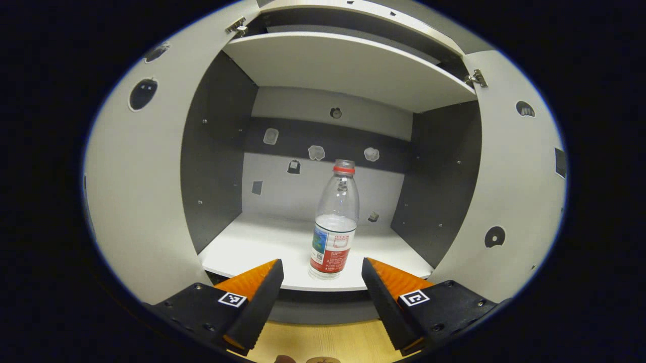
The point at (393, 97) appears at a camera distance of 361 millimeters.
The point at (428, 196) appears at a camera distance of 360 millimeters.
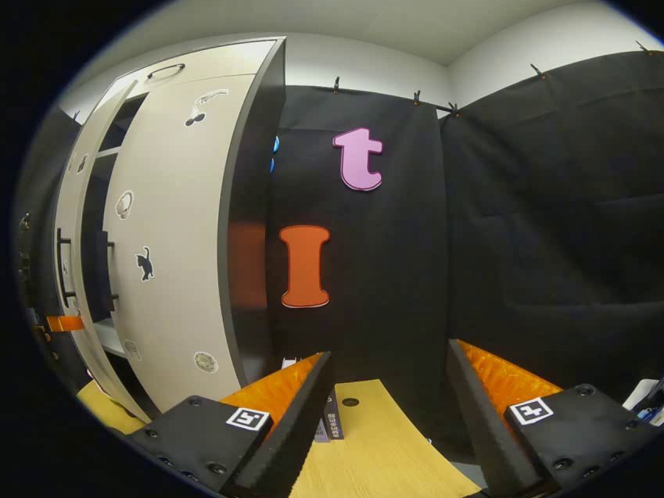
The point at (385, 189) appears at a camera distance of 813 millimeters.
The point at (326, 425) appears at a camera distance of 421 millimeters.
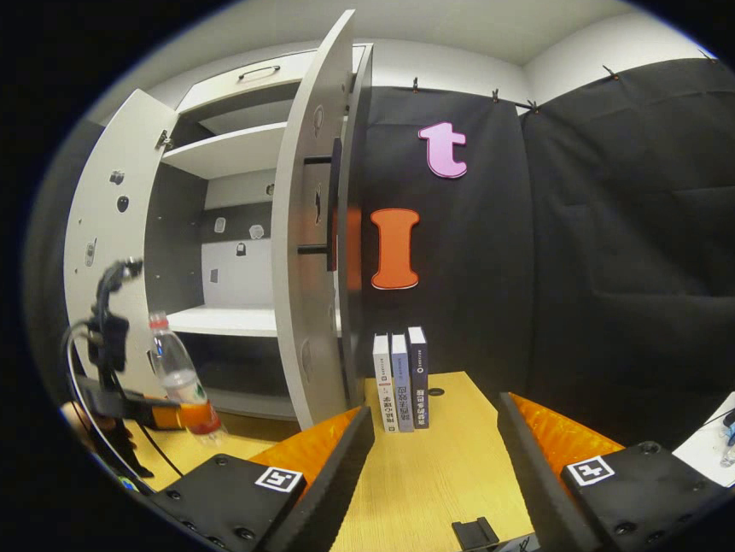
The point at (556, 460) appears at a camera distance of 49 millimeters.
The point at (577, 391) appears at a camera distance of 558 millimeters.
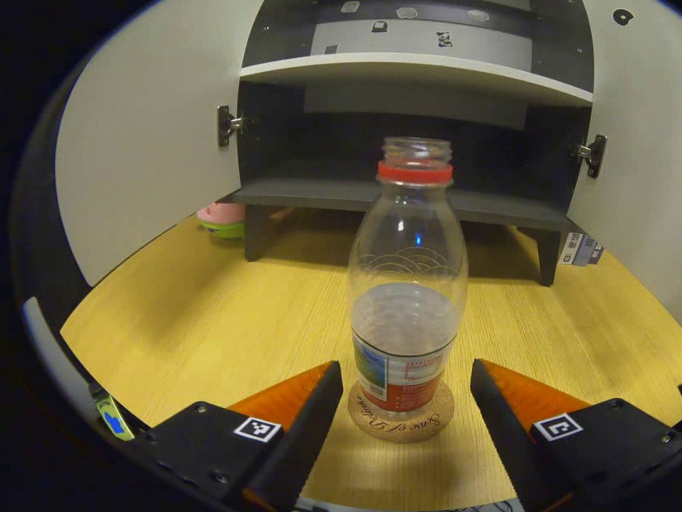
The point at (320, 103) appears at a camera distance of 479 millimeters.
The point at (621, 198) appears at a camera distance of 144 millimeters.
